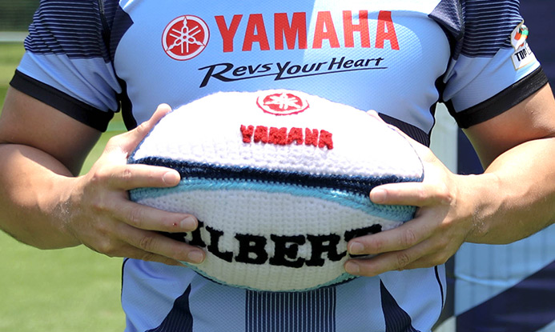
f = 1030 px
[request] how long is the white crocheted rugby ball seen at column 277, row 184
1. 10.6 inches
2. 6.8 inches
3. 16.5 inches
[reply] 1
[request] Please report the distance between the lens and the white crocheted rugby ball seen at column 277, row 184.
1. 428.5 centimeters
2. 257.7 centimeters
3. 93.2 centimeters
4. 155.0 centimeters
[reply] 3
